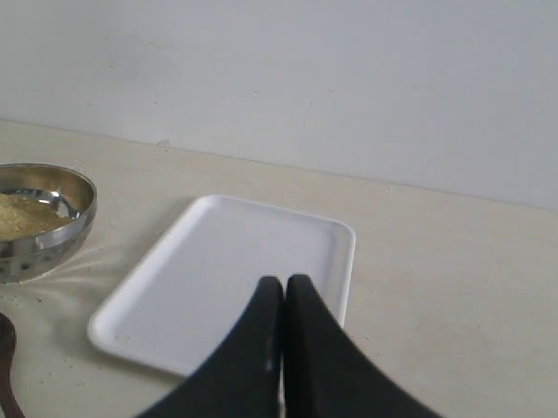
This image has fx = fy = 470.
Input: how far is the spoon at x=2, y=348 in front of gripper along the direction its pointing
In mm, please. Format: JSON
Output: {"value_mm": 177}
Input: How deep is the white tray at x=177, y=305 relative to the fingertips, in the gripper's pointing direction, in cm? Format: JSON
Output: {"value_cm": 24.8}
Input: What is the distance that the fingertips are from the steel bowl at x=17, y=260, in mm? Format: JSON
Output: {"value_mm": 329}
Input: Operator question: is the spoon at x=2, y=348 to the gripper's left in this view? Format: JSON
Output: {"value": true}
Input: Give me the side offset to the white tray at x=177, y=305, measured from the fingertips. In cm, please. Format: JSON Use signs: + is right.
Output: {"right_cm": -9.4}
